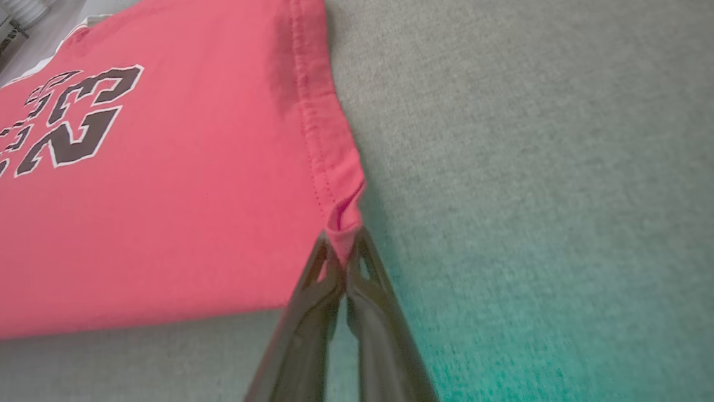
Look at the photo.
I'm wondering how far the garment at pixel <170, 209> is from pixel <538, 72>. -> 15.9 centimetres
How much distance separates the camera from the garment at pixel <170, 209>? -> 14.8 centimetres
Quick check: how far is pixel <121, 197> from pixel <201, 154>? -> 4.7 centimetres
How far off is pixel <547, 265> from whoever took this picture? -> 10.1 centimetres
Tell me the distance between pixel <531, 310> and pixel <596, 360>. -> 1.9 centimetres
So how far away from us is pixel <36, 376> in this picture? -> 13.9 centimetres
